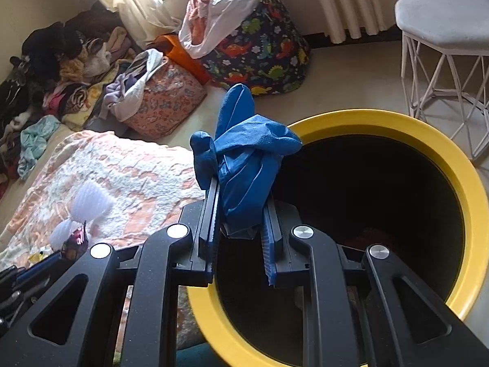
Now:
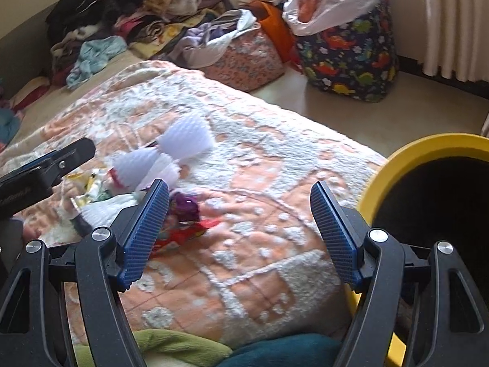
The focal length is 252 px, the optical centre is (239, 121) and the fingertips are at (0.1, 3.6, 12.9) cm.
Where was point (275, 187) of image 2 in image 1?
[151, 225]
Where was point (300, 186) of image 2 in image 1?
[168, 219]
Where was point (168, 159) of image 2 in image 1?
[77, 225]
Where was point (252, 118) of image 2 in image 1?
[136, 168]
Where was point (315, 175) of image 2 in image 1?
[178, 206]
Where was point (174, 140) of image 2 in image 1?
[78, 208]
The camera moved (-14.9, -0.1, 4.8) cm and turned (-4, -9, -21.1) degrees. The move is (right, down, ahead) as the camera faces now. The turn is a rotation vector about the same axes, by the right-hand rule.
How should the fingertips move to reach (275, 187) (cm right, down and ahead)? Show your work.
Same point in image 1: (151, 225)
Lens distortion: too large to triangulate
Depth ≈ 28.0 cm
Right of the camera ≈ 4.2 cm
Down from the camera ≈ 7.6 cm
From the fingertips = (right, down, depth) - fingertips = (4.2, 7.6, 28.0) - (0.1, 3.6, 12.9) = (4.1, 4.0, 15.1) cm
Is that point where the fingertips would close? no
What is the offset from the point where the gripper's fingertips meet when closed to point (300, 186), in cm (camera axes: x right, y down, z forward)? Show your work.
Same point in image 1: (168, 219)
Lens distortion: too large to triangulate
Depth ≈ 27.3 cm
Right of the camera ≈ 6.8 cm
Down from the camera ≈ 7.4 cm
From the fingertips = (right, down, depth) - fingertips = (6.8, 7.4, 27.3) - (0.1, 3.6, 12.9) = (6.7, 3.8, 14.4) cm
Is that point where the fingertips would close? no
